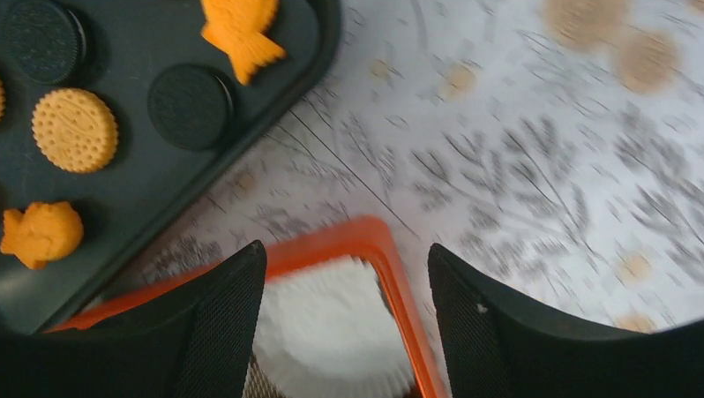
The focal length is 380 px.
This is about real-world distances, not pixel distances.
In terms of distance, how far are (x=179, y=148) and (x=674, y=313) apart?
0.961 ft

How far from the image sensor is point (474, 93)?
0.197 meters

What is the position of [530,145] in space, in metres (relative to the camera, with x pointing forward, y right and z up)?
(0.197, 0.093, 0.028)

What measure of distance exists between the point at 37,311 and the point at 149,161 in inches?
5.58

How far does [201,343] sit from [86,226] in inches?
8.12

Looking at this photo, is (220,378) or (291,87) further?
(291,87)

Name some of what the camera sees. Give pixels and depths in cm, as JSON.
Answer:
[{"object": "black tray", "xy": [154, 177], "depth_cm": 22.9}, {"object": "cookies", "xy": [74, 129], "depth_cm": 21.8}]

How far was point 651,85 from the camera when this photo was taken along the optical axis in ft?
0.607

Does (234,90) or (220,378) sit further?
(234,90)

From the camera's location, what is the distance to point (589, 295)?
0.678ft

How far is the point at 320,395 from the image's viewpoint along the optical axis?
212 mm

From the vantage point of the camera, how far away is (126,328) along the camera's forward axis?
0.071 m

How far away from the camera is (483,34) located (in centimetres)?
19.1

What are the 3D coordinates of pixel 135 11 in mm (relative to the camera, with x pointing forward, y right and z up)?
(213, -122, 106)

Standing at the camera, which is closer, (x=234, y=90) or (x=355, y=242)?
(x=355, y=242)

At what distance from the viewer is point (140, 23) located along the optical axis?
214 mm

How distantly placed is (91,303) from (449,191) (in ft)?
0.787

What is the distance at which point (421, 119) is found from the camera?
20.3 cm
